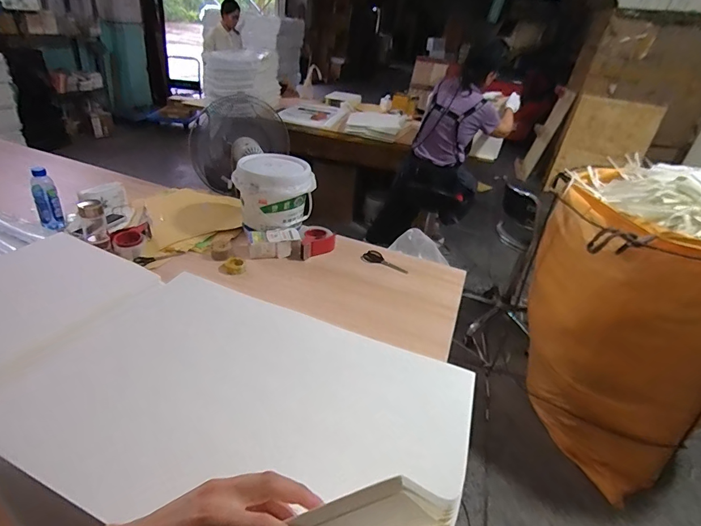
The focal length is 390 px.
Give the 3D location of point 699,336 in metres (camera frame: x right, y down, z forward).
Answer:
(1.147, 0.245, 1.421)

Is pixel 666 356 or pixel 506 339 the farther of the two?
pixel 506 339

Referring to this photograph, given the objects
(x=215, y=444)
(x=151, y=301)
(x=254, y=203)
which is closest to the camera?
(x=215, y=444)

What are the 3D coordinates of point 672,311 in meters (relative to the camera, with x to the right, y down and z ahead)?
(1.043, 0.158, 1.393)

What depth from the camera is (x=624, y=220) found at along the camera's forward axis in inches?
56.79

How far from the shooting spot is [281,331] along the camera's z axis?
0.633 meters

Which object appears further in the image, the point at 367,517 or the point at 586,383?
the point at 586,383

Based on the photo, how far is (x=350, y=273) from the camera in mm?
1292

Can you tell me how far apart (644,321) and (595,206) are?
1.403ft

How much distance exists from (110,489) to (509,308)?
2138 millimetres

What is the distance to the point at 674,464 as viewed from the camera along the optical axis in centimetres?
181.2

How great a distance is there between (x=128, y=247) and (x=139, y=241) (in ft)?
0.118

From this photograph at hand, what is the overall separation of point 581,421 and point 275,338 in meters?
1.516

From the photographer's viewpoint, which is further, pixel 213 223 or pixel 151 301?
pixel 213 223

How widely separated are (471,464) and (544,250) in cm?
92.0

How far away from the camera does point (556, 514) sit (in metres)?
1.483

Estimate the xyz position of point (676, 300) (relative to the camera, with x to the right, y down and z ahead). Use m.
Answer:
(1.025, 0.120, 1.355)

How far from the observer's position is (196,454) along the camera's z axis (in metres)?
0.560

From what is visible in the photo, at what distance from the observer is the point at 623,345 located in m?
1.507

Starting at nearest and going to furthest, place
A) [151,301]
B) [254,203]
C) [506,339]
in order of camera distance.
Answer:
[151,301], [254,203], [506,339]

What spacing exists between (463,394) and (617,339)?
1.247m

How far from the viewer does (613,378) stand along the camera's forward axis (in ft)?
5.094

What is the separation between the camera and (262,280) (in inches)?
46.18
